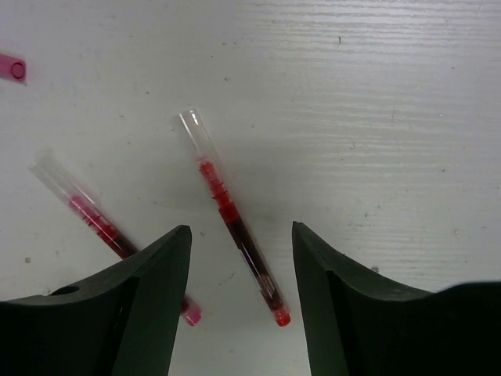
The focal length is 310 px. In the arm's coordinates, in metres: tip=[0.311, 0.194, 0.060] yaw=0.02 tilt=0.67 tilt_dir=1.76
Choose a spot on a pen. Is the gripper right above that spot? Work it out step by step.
Pen: at (190, 117)
Going straight down, the gripper lands at: (250, 211)
Gap right in the picture ≈ -0.032 m
Gap up in the picture ≈ 0.054 m
Picture right, in the arm's axes = (cos(yaw), sin(yaw)) = (cos(0.02), sin(0.02)) = (1.000, 0.020)
Picture up, in the arm's axes = (-sin(yaw), cos(yaw)) = (-0.020, 1.000)
Move = gap right × picture right + gap up × picture up = -0.032 × (1.000, 0.020) + 0.054 × (-0.020, 1.000) = (-0.033, 0.053) m
New position = tip + move = (0.311, 0.194) + (-0.033, 0.053) = (0.278, 0.247) m
Length of the move = √((-0.033)² + 0.053²) = 0.062 m
Lined up (within 0.02 m)? 0.062 ≥ 0.02, so no
